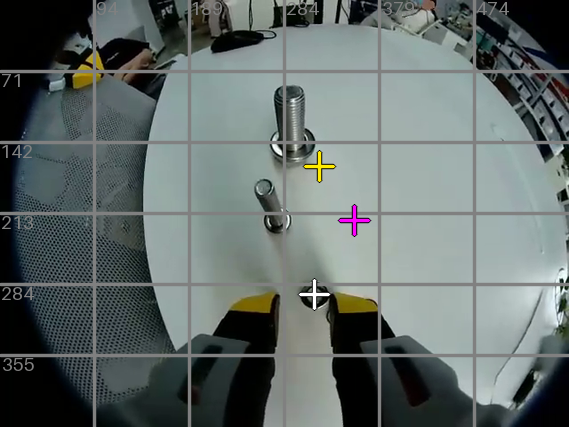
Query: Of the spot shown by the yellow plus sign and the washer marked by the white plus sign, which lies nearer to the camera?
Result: That's the washer marked by the white plus sign.
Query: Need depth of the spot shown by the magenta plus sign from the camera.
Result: Maybe 14.4 cm.
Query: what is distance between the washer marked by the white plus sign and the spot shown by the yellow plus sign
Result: Straight line: 10.5 cm.
